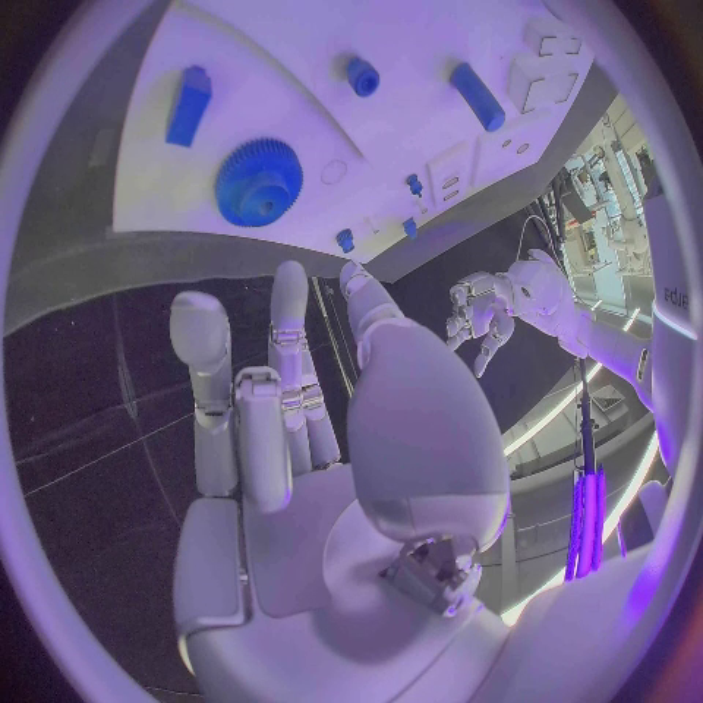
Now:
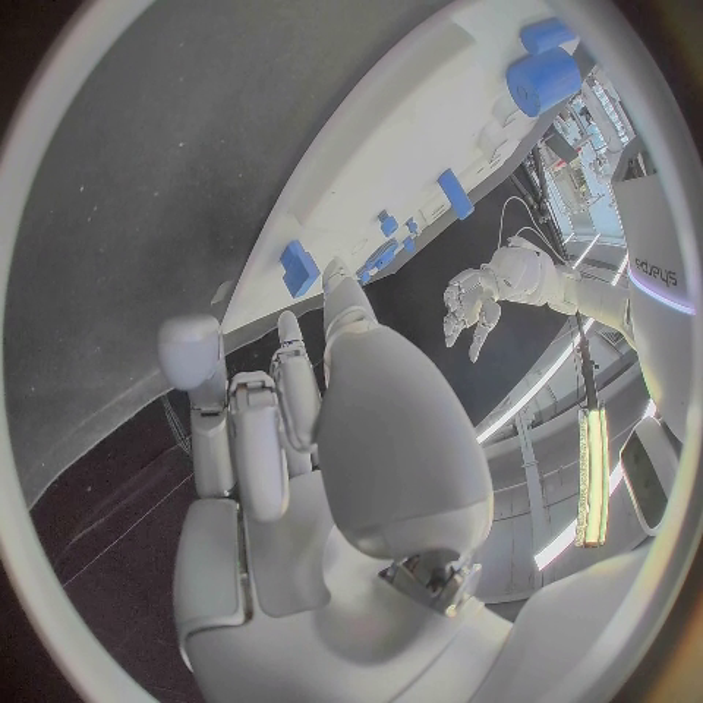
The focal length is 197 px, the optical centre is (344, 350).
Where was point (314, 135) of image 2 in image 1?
out of view
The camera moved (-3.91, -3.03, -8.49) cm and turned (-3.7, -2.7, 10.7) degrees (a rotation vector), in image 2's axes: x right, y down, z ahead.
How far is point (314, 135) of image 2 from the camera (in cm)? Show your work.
In image 1: out of view, so can't triangulate
Depth ≈ 6.6 cm
